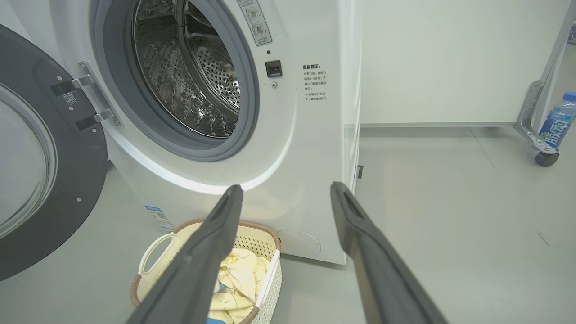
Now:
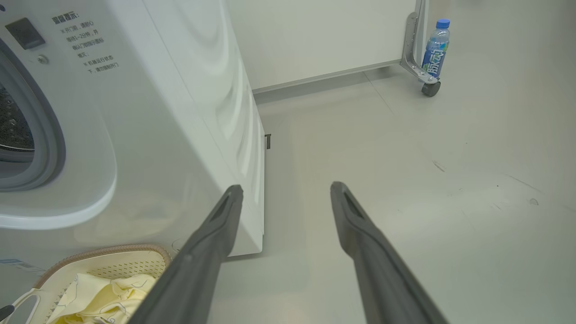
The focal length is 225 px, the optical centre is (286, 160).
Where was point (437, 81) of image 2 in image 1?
[556, 152]
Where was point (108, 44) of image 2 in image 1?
[327, 86]
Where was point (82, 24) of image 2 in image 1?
[318, 72]
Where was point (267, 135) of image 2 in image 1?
[360, 166]
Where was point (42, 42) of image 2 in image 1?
[280, 75]
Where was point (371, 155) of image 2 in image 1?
[468, 211]
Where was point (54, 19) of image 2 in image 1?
[304, 66]
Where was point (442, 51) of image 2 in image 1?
[566, 123]
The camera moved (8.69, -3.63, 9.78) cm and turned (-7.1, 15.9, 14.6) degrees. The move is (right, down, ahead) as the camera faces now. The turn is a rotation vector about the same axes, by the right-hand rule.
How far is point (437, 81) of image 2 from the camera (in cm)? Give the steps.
Match in image 1: (556, 152)
Lens distortion: too large to triangulate
Estimated depth: about 74.5 cm
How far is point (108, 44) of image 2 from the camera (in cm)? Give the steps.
Match in image 1: (327, 86)
Lens distortion: too large to triangulate
Estimated depth: about 17.4 cm
